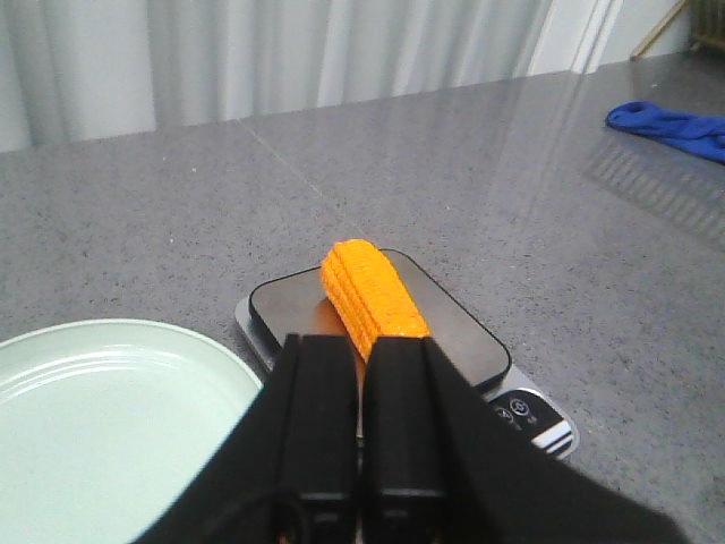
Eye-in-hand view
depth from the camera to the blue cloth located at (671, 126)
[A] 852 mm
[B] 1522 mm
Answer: A
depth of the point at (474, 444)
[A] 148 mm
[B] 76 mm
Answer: B
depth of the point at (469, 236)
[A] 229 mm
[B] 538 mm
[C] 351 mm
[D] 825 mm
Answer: B
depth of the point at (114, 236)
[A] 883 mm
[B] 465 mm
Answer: B
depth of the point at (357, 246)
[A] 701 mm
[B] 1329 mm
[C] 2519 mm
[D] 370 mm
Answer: D
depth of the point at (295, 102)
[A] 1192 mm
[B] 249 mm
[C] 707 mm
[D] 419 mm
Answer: C
